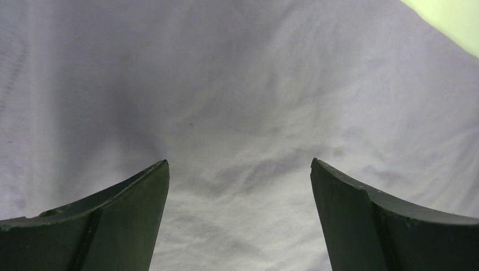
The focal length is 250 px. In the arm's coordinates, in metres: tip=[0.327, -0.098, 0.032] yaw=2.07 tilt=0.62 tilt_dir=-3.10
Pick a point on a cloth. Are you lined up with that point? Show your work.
Cloth: pixel (236, 87)
Where the gripper would land, going straight down: (230, 153)
Error right in the image ≈ 0.004 m
Error up in the image ≈ 0.045 m
Image right, in the arm's axes = (cos(yaw), sin(yaw)) = (cos(2.07), sin(2.07)) = (-0.479, 0.878)
Image up, in the arm's axes = (-sin(yaw), cos(yaw)) = (-0.878, -0.479)
Move = error right × image right + error up × image up = 0.004 × (-0.479, 0.878) + 0.045 × (-0.878, -0.479) = (-0.041, -0.018) m
New position = tip + move = (0.327, -0.098) + (-0.041, -0.018) = (0.286, -0.116) m
Distance to move = √((-0.041)² + (-0.018)²) = 0.045 m
Lined up (within 0.02 m)? 0.045 ≥ 0.02, so no
